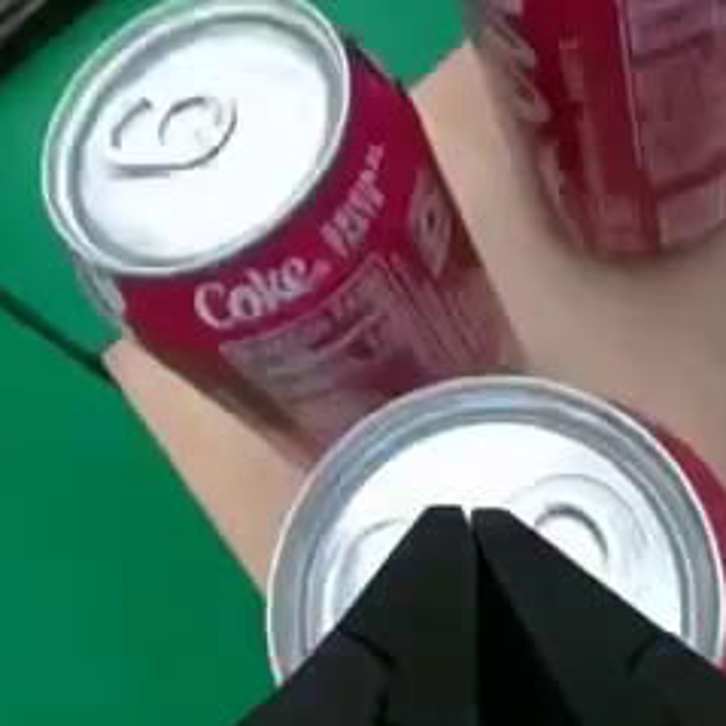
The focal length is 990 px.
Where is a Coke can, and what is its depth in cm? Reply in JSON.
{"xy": [253, 211], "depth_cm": 15.2}
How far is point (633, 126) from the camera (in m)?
0.202
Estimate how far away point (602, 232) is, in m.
0.242
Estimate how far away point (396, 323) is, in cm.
17.1
